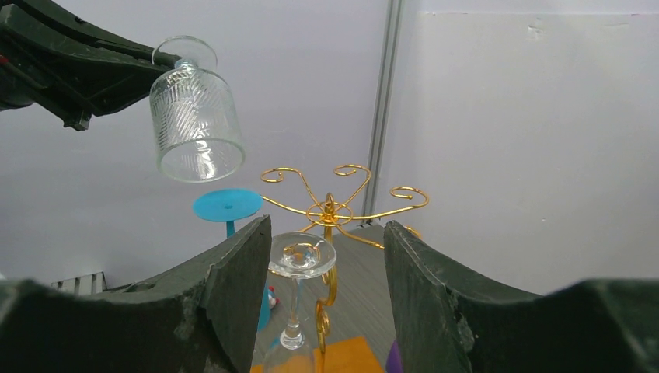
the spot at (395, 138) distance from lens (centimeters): 94.6
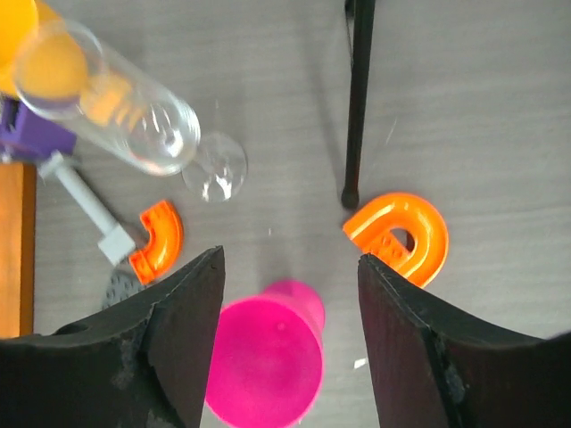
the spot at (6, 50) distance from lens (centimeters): 32.6
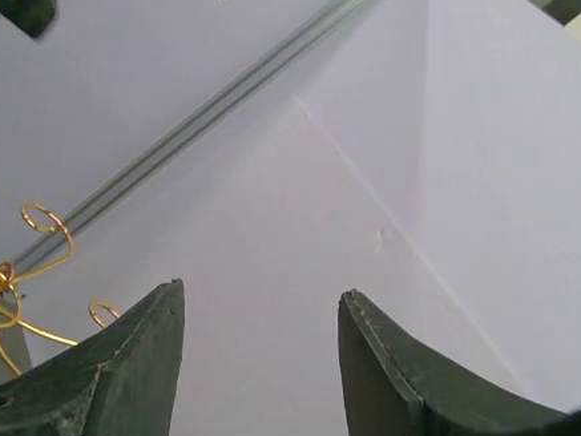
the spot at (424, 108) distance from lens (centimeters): 84.7
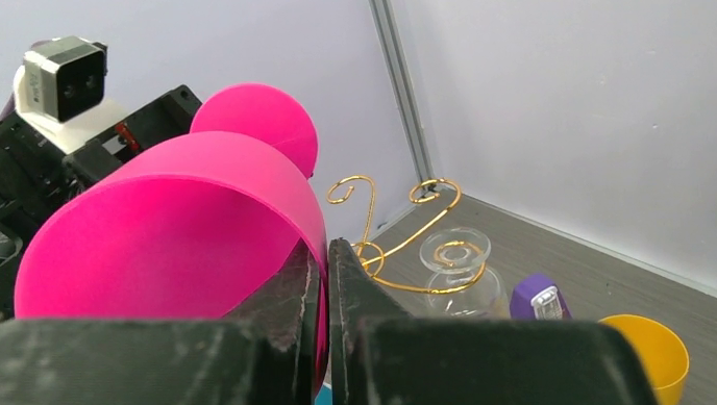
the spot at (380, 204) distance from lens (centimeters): 105.8
